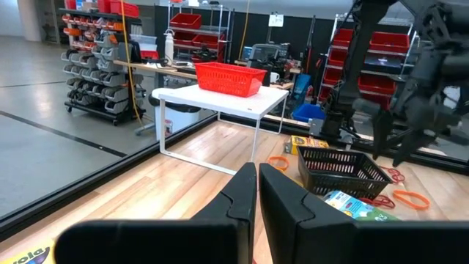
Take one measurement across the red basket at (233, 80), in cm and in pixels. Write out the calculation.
Physical size ≈ 15.6 cm
Edge pixels: (196, 74), (261, 84)
Apparent size = sqrt((261 - 196)^2 + (84 - 74)^2) = 66 px
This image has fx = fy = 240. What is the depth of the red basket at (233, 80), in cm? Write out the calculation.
Depth = focal length * physical size / apparent size = 240 * 15.6 / 66 = 56.7 cm
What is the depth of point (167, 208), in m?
0.364
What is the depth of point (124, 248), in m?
0.036
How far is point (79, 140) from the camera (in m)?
2.300
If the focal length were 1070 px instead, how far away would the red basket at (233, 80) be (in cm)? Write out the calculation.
Depth = focal length * physical size / apparent size = 1070 * 15.6 / 66 = 252.9 cm
